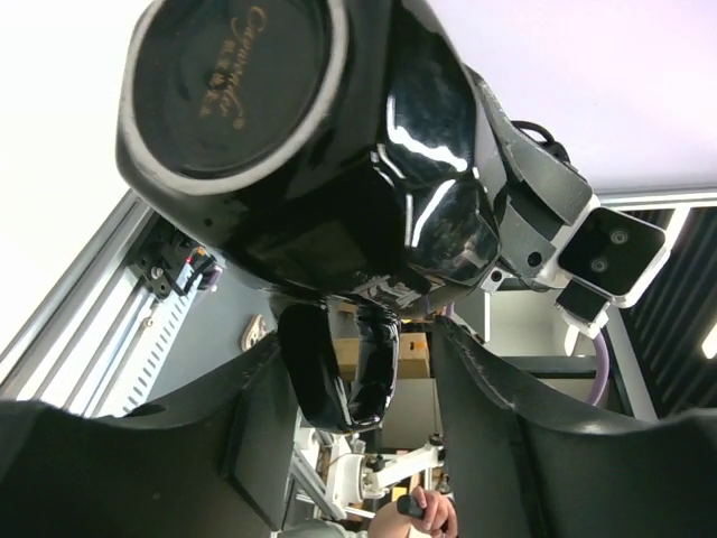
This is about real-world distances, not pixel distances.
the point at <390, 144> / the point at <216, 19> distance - 3.8 cm
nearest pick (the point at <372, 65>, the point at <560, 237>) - the point at <372, 65>
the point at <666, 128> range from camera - 71.2 cm
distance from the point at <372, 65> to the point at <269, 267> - 4.0 cm
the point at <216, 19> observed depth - 7.5 cm
